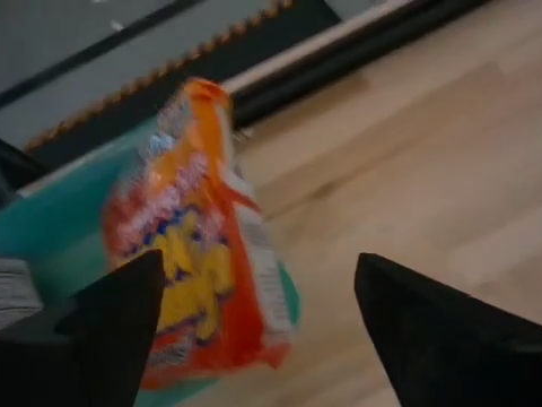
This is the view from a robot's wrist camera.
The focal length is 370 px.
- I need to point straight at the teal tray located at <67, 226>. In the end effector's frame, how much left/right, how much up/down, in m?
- You'd move 0.104 m left and 0.026 m down.
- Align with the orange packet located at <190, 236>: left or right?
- Easy: left.
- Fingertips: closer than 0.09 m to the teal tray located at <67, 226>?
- No
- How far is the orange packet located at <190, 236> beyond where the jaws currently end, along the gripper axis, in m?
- Still 0.022 m.
